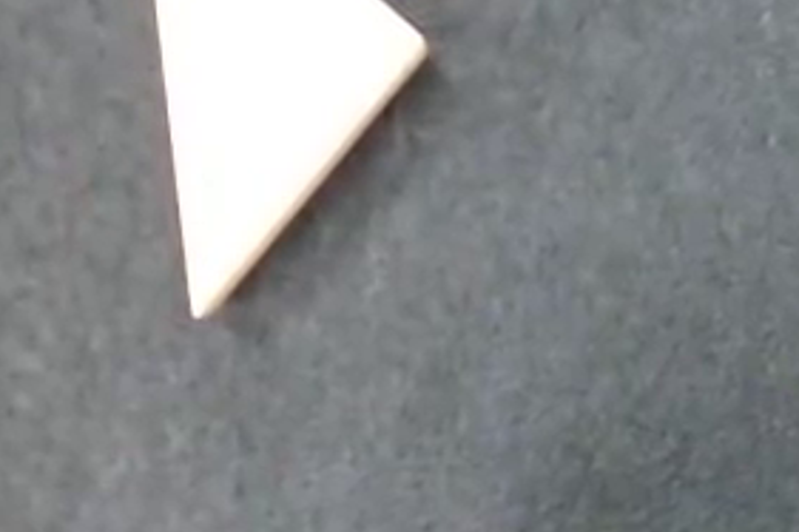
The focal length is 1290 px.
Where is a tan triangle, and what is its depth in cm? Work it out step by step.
Location: (251, 46)
Edge pixels: (159, 52), (410, 23)
Span in the image = √((410 − 159)² + (52 − 23)²) = 253 px
True span ≈ 2.4 cm
Distance from the camera = focal length × true span ÷ span in the image = 1290 × 2.4 ÷ 253 = 12.2 cm
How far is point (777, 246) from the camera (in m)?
0.133
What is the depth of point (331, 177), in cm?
13.1
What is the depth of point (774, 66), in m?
0.131
